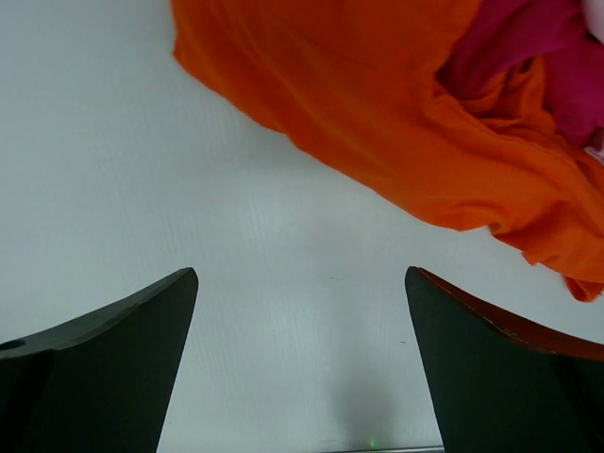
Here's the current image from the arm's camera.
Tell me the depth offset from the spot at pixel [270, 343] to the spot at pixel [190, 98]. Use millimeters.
-113

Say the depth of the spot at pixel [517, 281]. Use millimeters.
352

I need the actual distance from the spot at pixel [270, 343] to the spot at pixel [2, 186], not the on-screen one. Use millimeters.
276

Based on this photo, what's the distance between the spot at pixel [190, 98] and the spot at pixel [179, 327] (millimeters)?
195

